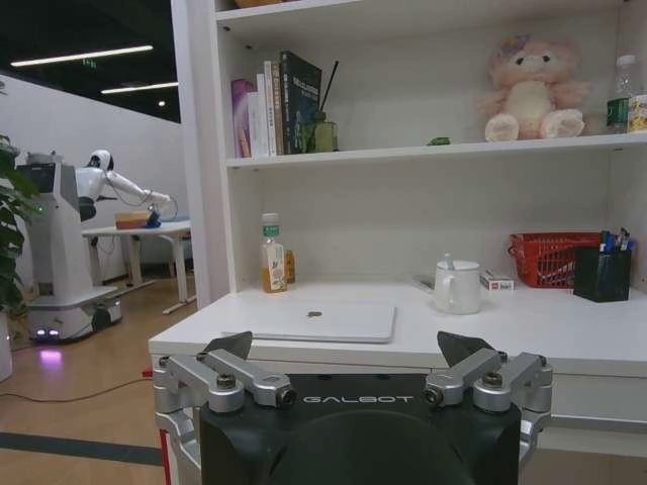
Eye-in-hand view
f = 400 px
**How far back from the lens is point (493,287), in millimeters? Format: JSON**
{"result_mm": 951}

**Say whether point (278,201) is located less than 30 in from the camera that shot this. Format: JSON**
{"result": false}

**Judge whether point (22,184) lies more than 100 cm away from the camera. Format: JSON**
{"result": true}

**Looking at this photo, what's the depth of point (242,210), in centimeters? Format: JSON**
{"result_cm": 107.7}

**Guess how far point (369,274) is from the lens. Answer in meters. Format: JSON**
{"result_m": 1.182}

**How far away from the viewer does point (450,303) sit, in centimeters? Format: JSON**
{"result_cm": 77.9}

